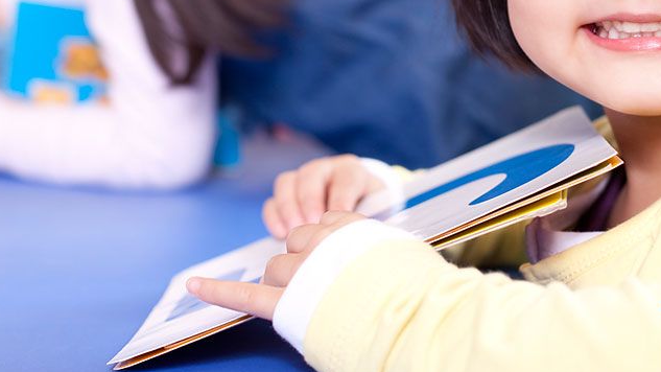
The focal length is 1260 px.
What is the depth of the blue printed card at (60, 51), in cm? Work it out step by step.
Edges: (0, 77), (108, 77)
Real size ≈ 10.0 cm
Size in pixels = 108 - 0 = 108 px
Depth = focal length · real size / size in pixels = 1260 · 10.0 / 108 = 116.7 cm
